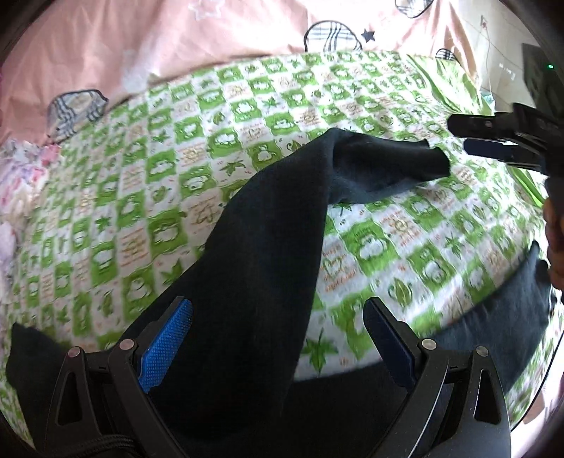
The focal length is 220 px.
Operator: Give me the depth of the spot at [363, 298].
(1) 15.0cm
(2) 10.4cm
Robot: (1) 15.0cm
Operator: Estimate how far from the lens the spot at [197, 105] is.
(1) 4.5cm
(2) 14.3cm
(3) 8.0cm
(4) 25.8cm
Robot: (4) 25.8cm
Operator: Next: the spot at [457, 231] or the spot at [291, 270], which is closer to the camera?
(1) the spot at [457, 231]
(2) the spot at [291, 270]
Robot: (2) the spot at [291, 270]
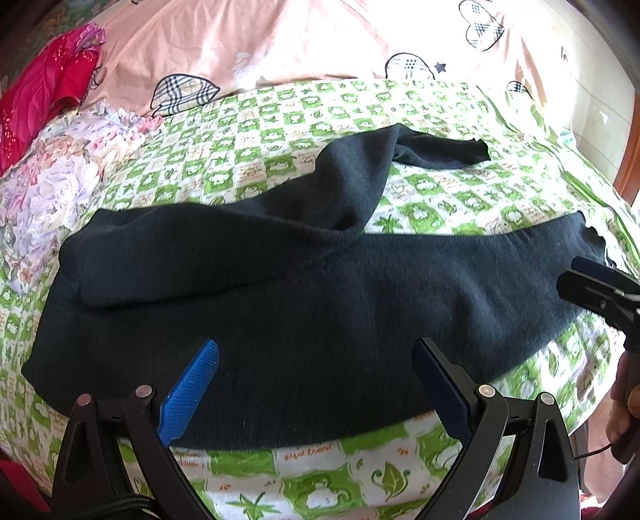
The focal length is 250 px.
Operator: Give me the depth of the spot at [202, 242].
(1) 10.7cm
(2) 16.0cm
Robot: (2) 16.0cm
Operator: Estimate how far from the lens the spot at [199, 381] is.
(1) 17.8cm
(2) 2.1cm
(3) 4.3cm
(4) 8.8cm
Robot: (4) 8.8cm
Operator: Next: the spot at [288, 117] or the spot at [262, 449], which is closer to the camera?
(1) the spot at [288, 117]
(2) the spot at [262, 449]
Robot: (2) the spot at [262, 449]
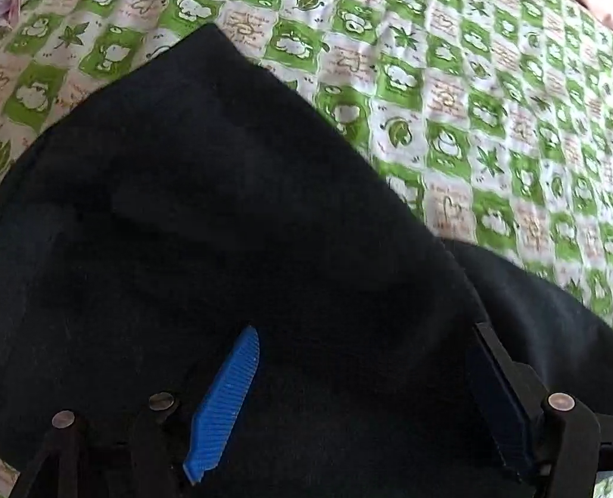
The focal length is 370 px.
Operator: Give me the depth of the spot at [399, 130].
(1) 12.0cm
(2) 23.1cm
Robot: (2) 23.1cm
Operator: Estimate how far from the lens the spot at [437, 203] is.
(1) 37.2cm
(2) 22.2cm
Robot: (2) 22.2cm
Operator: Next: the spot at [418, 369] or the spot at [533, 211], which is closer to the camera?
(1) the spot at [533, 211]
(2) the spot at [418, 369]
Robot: (2) the spot at [418, 369]
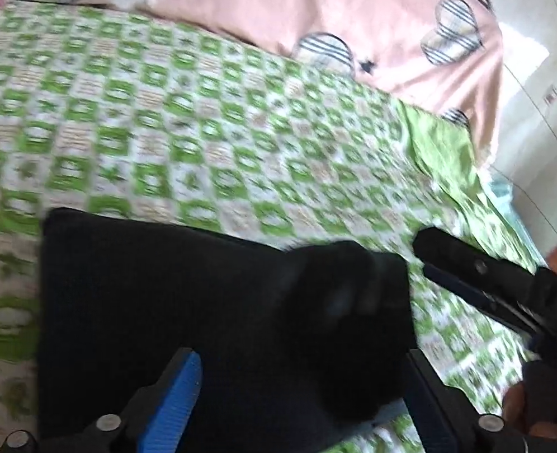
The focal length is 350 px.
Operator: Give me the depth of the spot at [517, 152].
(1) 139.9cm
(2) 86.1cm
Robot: (1) 139.9cm
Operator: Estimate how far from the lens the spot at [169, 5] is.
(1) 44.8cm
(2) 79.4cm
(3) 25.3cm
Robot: (1) 44.8cm
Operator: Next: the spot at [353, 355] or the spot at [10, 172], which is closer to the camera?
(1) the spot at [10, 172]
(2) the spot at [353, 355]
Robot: (2) the spot at [353, 355]
